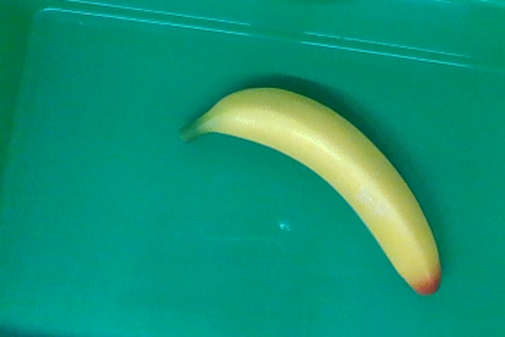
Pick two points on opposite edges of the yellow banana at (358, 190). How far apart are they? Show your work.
Real size ≈ 15.3 cm
Edges: (221, 100), (434, 240)
Apparent size = √((434 - 221)² + (240 - 100)²) = 255 px
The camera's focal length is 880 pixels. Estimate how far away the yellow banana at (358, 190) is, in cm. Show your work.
Depth = focal length × real size / apparent size = 880 × 15.3 / 255 = 52.8 cm
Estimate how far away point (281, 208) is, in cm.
54.9
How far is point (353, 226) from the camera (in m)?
0.550
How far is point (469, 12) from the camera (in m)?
0.457
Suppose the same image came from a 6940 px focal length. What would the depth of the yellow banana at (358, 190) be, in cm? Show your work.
Depth = focal length × real size / apparent size = 6940 × 15.3 / 255 = 416.4 cm
